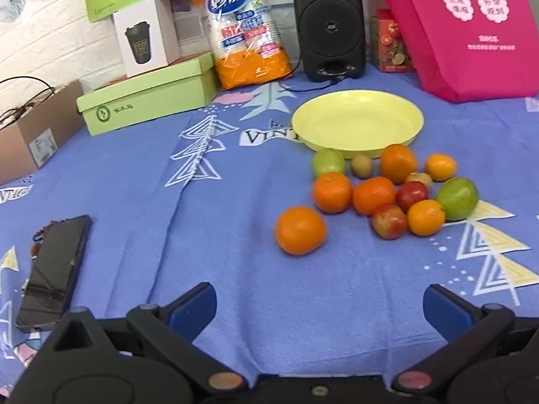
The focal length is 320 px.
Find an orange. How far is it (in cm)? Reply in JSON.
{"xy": [300, 226], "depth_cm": 26.7}
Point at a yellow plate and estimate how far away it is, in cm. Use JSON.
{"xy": [353, 123], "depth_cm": 45.5}
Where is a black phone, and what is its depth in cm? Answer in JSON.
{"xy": [50, 286], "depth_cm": 24.9}
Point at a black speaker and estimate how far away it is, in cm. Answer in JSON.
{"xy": [329, 11], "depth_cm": 50.6}
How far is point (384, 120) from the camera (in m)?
0.457
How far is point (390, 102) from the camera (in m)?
0.479
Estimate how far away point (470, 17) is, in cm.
47.5
